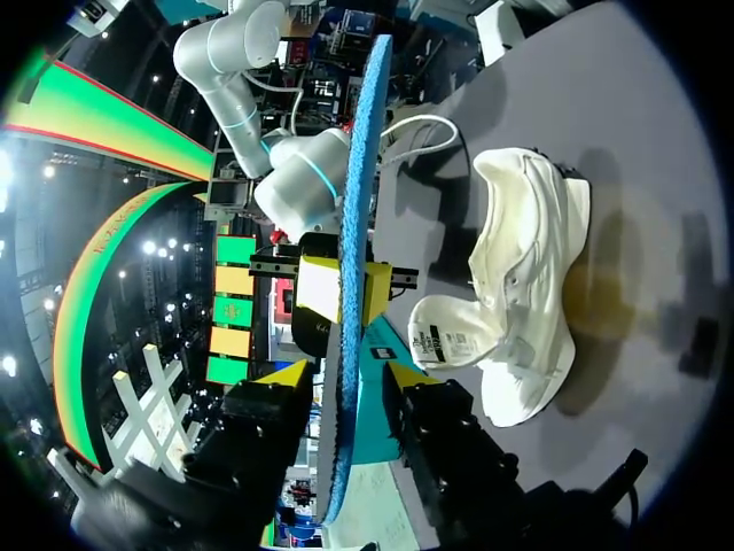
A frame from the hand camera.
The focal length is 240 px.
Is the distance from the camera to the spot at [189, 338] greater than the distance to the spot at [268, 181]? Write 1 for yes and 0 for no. 1
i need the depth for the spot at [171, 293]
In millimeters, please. 4798 mm
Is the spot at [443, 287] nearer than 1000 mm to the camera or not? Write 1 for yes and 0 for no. 1
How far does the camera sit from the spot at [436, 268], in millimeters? 483 mm
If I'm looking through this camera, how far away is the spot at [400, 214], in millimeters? 702 mm
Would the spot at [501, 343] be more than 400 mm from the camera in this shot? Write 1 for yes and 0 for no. 0
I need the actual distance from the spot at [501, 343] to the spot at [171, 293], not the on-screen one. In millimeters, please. 6713 mm
